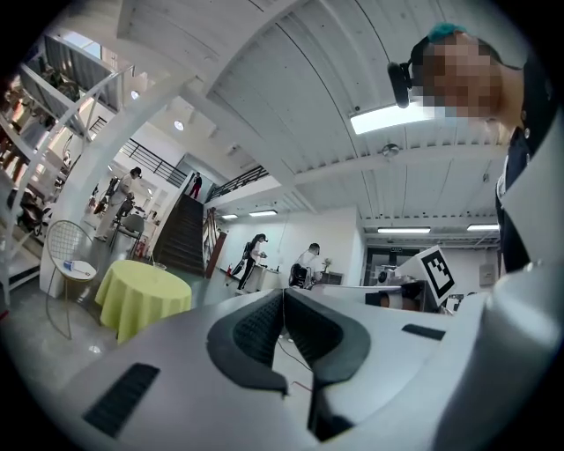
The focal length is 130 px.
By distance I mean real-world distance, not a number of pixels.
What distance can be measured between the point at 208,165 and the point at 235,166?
1600mm

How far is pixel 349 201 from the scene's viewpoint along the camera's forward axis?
2701 millimetres

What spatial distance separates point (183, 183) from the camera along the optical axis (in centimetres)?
266.7

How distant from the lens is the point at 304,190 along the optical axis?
2.727 meters

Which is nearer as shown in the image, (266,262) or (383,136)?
(383,136)

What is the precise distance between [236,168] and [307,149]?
6.816 m

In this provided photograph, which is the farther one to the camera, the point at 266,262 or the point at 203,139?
the point at 203,139

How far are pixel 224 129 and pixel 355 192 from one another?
2.519 meters

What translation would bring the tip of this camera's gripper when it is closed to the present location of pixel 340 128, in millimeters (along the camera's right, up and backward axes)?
(735, 1292, -1278)

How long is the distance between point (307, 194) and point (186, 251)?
136.70 inches

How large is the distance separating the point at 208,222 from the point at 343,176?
4657 mm

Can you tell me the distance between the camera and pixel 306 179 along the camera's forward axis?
2322mm

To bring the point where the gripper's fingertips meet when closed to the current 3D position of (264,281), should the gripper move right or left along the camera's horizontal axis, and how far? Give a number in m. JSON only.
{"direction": "left", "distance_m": 0.387}

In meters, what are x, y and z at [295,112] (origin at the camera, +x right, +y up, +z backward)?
(0.170, 1.418, -1.363)

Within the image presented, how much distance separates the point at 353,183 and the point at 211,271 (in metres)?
3.747

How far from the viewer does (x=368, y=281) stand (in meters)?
3.974

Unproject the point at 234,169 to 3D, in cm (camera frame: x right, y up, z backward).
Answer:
(-283.1, 337.0, -740.3)

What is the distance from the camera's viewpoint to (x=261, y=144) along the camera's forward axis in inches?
74.63

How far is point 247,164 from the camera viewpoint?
23.954 ft

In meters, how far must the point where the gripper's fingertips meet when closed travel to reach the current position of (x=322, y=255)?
2.814

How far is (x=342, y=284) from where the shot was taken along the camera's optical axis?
7.255 ft

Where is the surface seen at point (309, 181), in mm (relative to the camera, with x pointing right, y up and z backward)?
(503, 810, -2319)

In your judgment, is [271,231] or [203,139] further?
[203,139]

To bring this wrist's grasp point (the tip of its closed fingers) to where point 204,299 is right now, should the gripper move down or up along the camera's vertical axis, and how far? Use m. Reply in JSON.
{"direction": "down", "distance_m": 1.191}

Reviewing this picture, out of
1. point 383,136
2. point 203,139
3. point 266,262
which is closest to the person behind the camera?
point 383,136

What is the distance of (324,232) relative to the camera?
2.952 metres

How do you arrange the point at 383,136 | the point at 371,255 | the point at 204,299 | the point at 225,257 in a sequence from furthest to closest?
the point at 225,257, the point at 371,255, the point at 204,299, the point at 383,136
